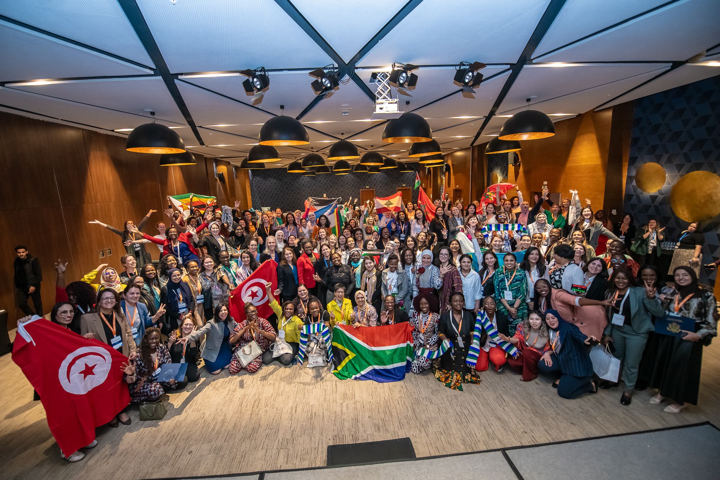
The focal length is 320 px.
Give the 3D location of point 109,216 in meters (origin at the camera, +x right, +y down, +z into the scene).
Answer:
(-6.41, -0.61, 8.27)

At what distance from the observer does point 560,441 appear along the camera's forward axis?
3.08 metres

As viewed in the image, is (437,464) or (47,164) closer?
(437,464)

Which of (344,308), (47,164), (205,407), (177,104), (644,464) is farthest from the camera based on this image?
(47,164)

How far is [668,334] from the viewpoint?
3324 mm

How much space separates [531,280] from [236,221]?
7437mm

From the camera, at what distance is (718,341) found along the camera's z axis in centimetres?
466

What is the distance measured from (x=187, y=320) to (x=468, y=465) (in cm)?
352

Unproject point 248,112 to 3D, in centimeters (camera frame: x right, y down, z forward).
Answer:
(-213, -244, 621)

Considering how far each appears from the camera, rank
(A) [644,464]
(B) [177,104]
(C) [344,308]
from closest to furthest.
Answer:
(A) [644,464], (C) [344,308], (B) [177,104]

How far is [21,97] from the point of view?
4820mm

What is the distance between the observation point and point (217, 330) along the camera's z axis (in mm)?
4320

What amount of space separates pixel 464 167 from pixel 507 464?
1348 centimetres

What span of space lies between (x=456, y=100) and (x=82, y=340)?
248 inches

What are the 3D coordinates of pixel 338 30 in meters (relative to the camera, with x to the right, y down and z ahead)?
(-0.22, -2.09, 3.22)

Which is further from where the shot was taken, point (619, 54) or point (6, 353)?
point (6, 353)

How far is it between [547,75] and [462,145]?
29.1 ft

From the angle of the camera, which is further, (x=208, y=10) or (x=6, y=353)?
(x=6, y=353)

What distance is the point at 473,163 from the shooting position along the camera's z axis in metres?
13.7

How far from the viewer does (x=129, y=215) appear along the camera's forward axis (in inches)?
359

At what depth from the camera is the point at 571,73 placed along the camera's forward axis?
461cm

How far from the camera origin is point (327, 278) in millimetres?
5098

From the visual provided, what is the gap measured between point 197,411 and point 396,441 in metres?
2.27
